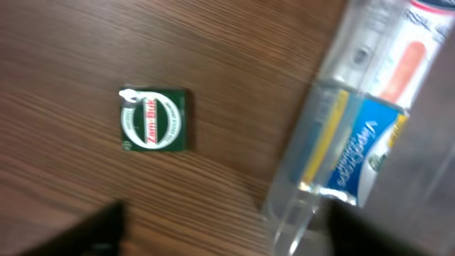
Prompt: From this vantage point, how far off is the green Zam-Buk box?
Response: 219 mm from the camera.

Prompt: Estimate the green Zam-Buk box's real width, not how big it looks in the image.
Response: It measures about 61 mm.

